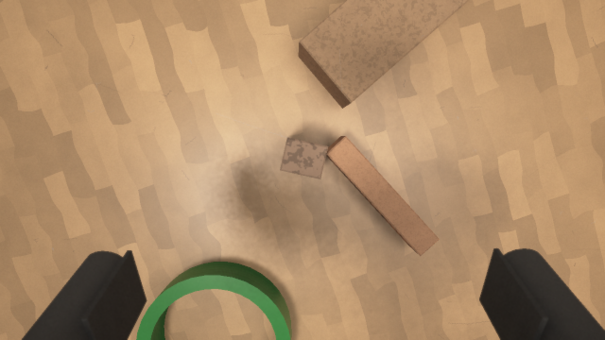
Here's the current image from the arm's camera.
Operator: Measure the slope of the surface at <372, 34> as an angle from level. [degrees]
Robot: 0 deg
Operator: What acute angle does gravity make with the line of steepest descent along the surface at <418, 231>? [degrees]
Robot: 90 deg
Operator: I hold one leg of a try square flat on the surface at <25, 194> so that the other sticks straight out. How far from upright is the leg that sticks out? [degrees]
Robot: 0 deg
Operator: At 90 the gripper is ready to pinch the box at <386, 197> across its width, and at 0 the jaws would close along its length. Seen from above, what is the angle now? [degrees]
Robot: 48 deg
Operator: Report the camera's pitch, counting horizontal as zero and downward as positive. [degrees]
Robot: 85 deg
